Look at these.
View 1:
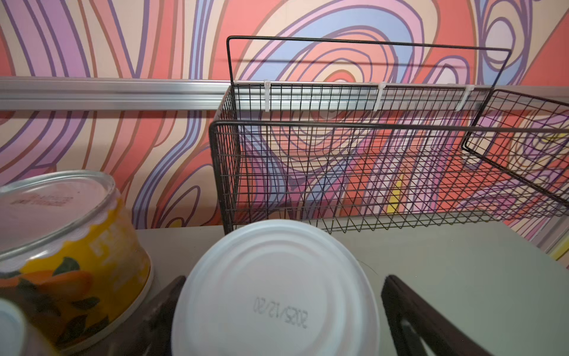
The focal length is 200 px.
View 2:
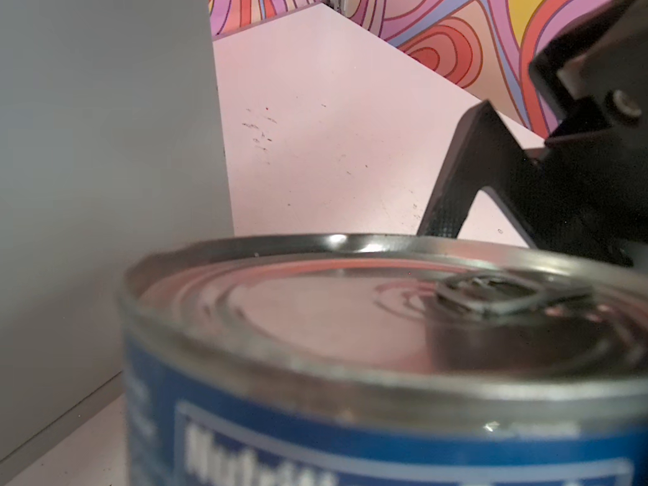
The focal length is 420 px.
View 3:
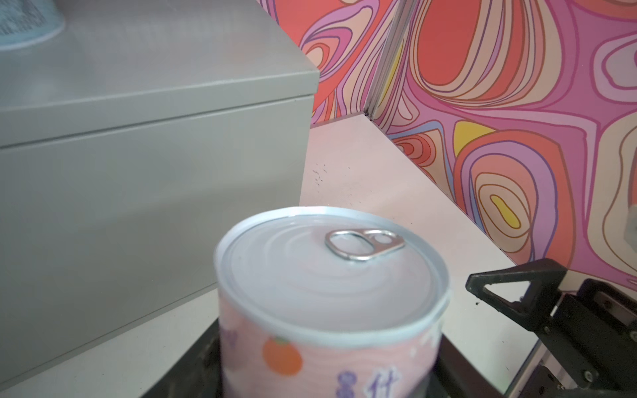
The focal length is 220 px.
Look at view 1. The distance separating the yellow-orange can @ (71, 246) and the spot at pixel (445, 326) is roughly 0.152 metres.
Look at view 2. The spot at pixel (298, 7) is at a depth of 0.734 metres.
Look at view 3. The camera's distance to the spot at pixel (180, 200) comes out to 0.214 metres.
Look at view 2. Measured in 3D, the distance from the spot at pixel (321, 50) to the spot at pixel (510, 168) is 0.577 metres.
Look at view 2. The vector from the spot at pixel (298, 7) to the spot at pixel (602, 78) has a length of 0.754 metres.
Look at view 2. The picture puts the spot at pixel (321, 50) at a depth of 0.628 metres.
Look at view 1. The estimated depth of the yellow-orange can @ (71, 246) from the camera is 0.090 metres.
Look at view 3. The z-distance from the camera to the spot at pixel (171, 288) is 0.323 metres.
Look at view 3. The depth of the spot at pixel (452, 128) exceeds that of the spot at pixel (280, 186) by 0.340 metres.
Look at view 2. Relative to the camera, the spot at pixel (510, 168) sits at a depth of 0.107 metres.
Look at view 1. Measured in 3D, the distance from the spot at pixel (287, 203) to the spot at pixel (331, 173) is 0.098 metres.
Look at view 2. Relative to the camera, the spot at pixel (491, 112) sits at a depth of 0.106 metres.
